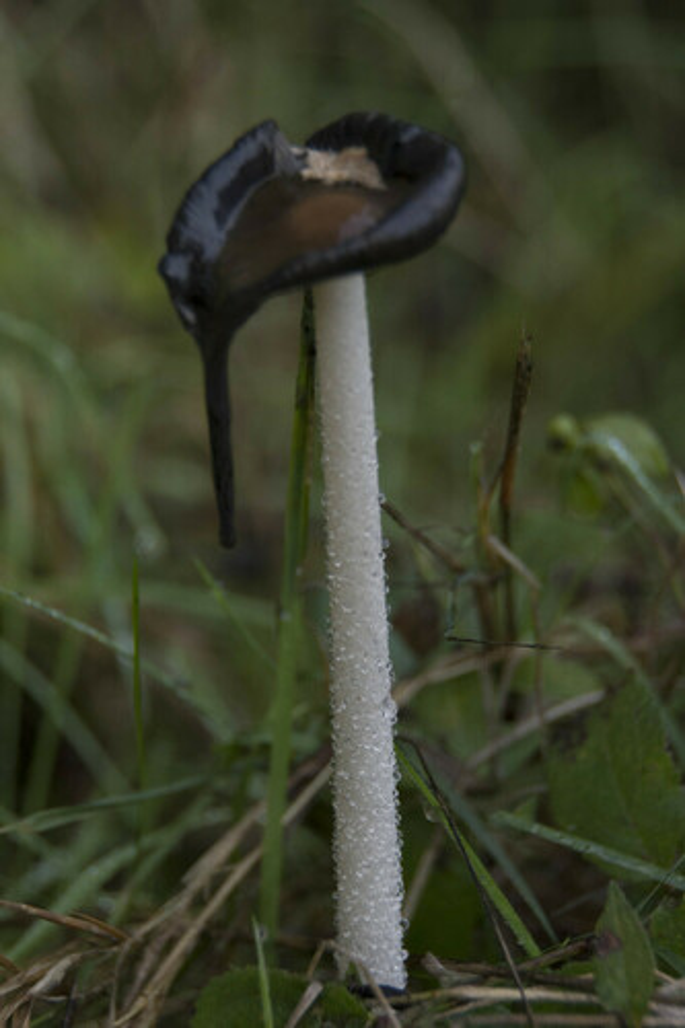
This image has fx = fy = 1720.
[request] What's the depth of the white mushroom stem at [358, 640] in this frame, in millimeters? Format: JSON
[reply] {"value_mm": 274}
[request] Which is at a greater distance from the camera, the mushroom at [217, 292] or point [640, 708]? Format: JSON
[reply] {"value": "point [640, 708]"}
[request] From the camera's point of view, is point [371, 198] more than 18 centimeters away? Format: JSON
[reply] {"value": true}
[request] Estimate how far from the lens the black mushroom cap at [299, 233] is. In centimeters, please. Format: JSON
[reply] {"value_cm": 25.1}
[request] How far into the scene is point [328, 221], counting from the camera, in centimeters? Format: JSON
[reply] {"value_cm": 25.2}
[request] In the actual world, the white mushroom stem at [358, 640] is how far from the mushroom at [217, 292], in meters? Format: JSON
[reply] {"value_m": 0.061}
